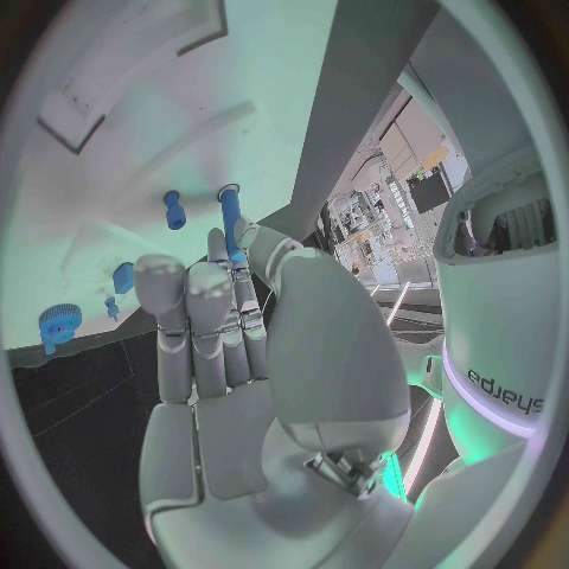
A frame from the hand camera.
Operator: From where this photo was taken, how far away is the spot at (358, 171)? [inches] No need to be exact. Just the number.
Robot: 82
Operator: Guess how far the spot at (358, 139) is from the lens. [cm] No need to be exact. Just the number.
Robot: 17
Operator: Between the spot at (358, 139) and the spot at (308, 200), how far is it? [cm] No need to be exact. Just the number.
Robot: 14
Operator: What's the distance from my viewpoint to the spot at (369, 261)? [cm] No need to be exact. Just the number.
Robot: 286
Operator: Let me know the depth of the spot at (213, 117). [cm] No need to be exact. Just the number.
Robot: 7
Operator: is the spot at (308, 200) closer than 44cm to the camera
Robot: Yep.
